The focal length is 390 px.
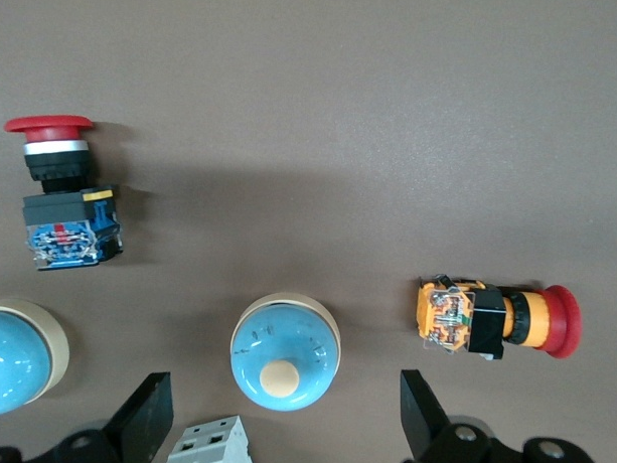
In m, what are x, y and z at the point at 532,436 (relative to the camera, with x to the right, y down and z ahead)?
(0.139, 0.127, 0.237)

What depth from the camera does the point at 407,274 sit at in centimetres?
22.5

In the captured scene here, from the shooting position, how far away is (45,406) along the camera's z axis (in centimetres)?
24.6

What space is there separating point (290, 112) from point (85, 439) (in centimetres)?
17.1

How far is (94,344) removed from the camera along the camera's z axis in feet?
0.78

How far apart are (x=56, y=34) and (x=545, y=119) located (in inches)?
10.60

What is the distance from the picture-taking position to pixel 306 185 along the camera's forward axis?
21.9 centimetres

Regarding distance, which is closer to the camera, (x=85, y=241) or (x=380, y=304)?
(x=85, y=241)

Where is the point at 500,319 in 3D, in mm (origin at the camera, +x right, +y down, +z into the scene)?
(98, 45, 197)

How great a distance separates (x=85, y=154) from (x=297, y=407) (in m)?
0.17

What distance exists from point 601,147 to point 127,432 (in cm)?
25.7

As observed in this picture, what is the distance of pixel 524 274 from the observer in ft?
0.73

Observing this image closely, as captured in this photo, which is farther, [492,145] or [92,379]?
[92,379]

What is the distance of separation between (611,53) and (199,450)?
31.0 centimetres

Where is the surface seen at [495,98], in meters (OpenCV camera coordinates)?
(0.101, -0.072, 0.209)

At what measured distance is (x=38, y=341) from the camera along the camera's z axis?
0.727ft

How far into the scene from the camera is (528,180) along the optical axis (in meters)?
0.21

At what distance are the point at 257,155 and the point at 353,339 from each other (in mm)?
122

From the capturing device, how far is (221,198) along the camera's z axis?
0.22 metres

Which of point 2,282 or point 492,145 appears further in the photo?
point 2,282

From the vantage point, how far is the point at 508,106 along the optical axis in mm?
209
